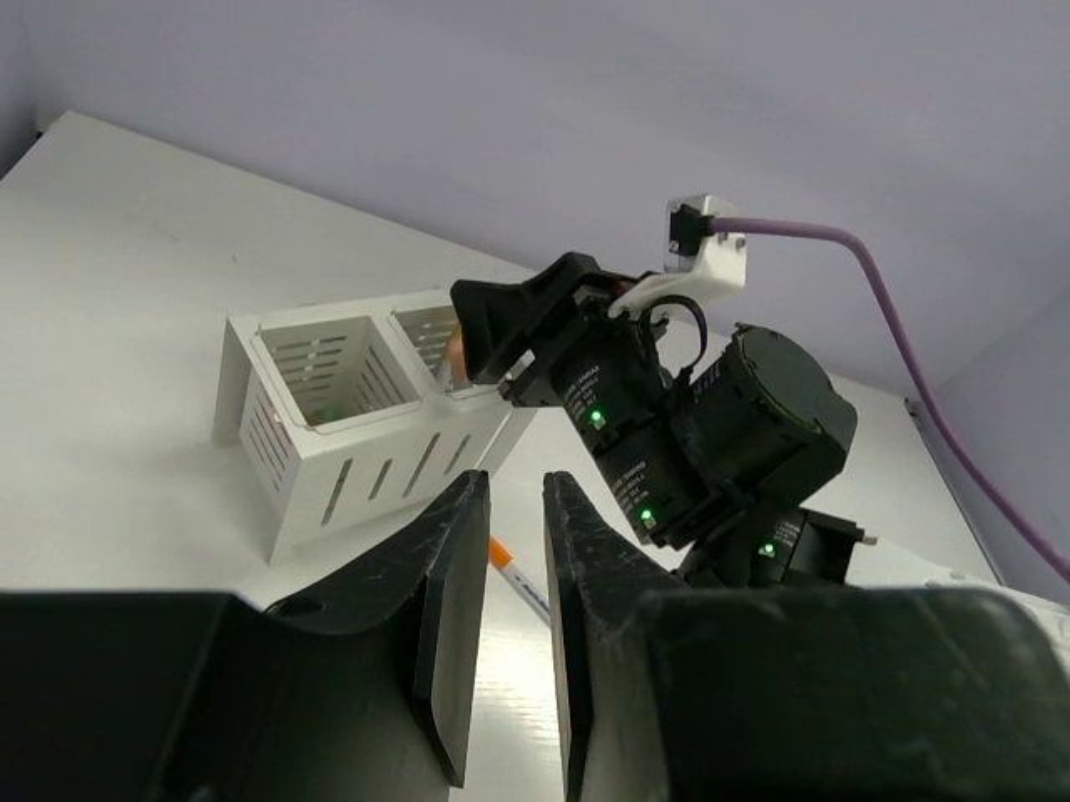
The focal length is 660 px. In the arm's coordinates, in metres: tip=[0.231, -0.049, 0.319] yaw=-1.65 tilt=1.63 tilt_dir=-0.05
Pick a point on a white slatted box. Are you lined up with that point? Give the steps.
White slatted box: at (321, 446)
Spot straight below the gripper: (299, 792)
Gap right in the image ≈ -0.041 m, after correcting for the viewing angle (in raw pixels, the point is right of the landing spot)
Gap up in the image ≈ 0.139 m
Image right, in the arm's axes = (cos(yaw), sin(yaw)) = (cos(-1.65), sin(-1.65)) = (-0.079, -0.997)
Image up, in the arm's axes = (-sin(yaw), cos(yaw)) = (0.997, -0.079)
Move = gap right × image right + gap up × image up = -0.041 × (-0.079, -0.997) + 0.139 × (0.997, -0.079) = (0.142, 0.030) m
Target = tip + move = (0.231, -0.049) + (0.142, 0.030) = (0.373, -0.019) m
Distance to move = √(0.142² + 0.030²) = 0.145 m
Lined up (within 0.02 m)? 0.145 ≥ 0.02, so no
